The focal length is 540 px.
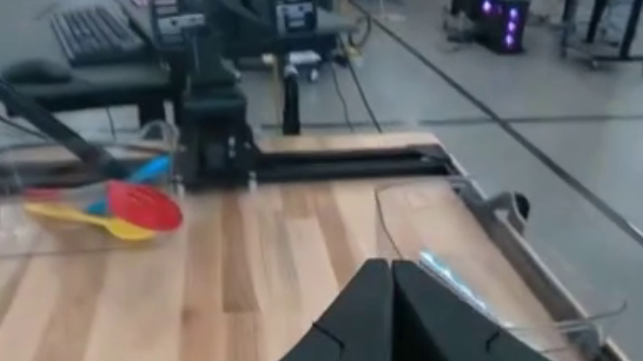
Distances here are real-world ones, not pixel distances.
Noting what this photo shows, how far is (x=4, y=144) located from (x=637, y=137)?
137.36 inches

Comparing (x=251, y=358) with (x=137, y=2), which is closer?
(x=251, y=358)

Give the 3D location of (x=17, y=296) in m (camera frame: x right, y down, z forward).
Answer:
(-0.330, 0.126, 0.594)

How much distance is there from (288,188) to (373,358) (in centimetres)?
77.1

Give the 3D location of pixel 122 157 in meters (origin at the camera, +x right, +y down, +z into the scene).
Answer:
(-0.289, -0.033, 0.799)

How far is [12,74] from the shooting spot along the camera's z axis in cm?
97.0

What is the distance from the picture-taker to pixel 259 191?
32.44 inches

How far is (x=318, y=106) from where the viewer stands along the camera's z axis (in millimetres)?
3523

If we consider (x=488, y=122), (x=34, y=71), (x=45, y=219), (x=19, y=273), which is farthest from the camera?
(x=488, y=122)

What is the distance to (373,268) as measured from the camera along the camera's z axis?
0.10 meters

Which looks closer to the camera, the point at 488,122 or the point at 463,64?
the point at 488,122

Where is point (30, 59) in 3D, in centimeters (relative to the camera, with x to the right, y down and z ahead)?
(-52.5, -21.9, 99.7)

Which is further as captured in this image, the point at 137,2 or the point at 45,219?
the point at 137,2

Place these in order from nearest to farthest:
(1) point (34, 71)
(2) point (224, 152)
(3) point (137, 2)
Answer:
1. (2) point (224, 152)
2. (1) point (34, 71)
3. (3) point (137, 2)

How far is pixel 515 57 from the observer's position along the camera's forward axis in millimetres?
4730

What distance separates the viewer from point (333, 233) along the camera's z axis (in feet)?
2.39

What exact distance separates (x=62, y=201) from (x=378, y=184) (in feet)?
1.48

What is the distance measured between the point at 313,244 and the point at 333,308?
2.064 ft

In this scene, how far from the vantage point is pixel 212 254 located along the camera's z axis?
0.68 meters

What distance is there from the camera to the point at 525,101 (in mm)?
3792

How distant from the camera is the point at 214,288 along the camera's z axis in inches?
24.42

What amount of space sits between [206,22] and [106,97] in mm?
550

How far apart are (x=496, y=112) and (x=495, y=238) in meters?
3.02
